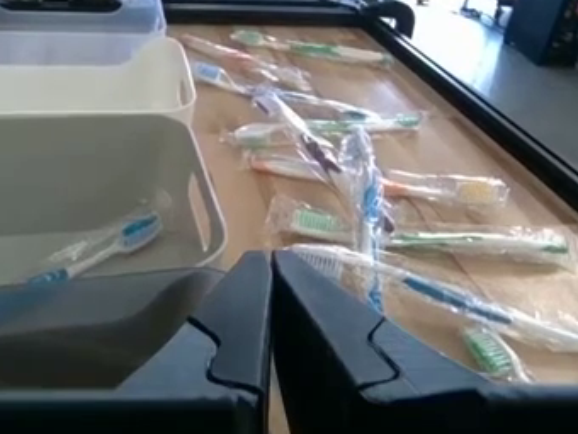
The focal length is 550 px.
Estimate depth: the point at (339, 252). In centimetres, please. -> 33.1 centimeters
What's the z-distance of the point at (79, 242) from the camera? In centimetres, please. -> 33.4 centimeters
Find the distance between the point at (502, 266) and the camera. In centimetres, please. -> 37.9 centimeters
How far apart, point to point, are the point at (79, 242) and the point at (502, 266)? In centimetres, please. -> 27.2 centimeters
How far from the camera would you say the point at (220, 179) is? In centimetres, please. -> 41.6 centimeters
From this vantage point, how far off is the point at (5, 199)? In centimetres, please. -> 31.8 centimeters
